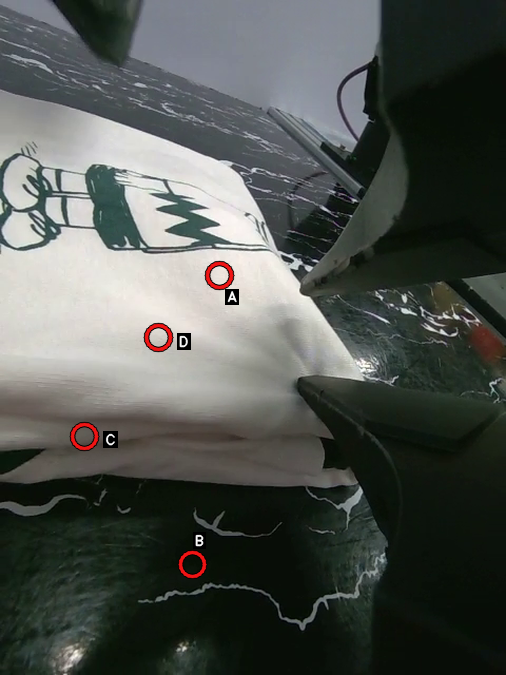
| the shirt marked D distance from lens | 0.13 meters |
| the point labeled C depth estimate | 0.10 meters |
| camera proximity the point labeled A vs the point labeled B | the point labeled B |
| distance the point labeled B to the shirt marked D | 0.07 meters |
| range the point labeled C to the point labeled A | 0.09 meters |
